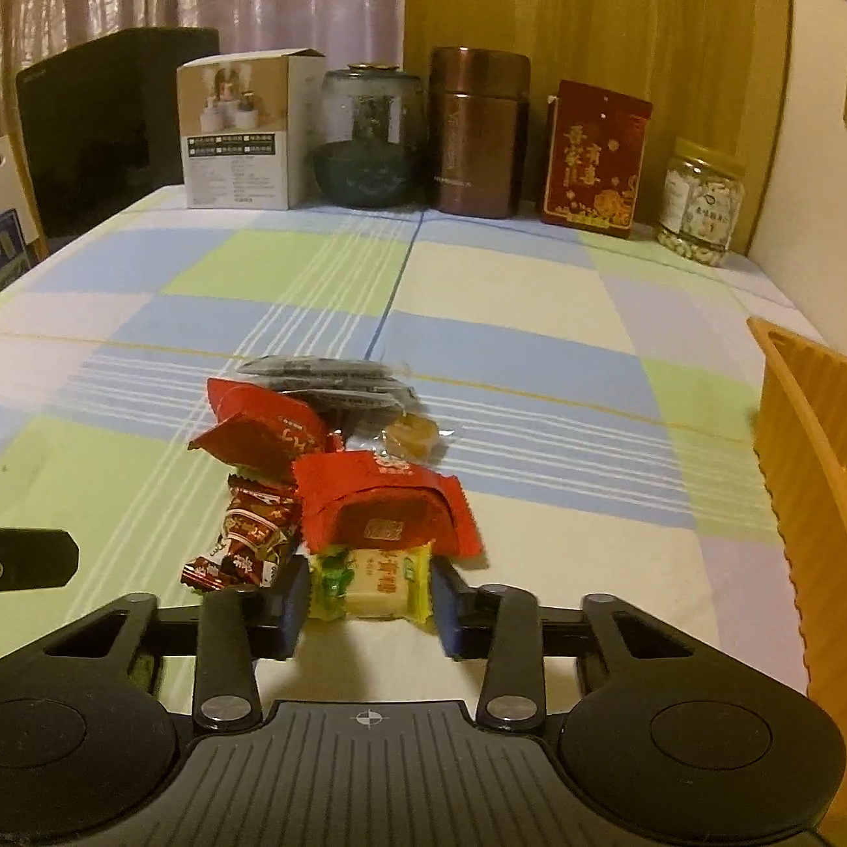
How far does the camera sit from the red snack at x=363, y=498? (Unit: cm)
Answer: 16.6 cm, roughly.
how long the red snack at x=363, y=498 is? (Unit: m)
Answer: Roughly 0.062 m at its longest.
